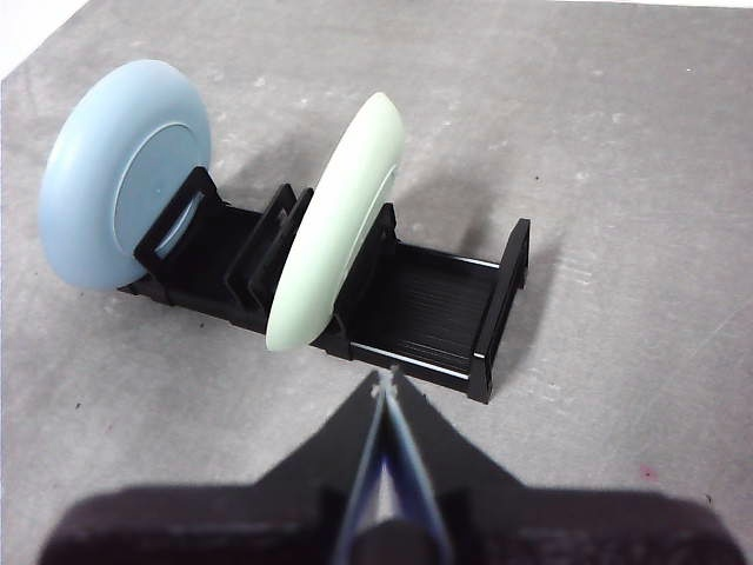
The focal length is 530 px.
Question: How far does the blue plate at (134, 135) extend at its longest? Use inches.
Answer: 7.1 inches

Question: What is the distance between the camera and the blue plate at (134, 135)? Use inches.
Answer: 15.0 inches

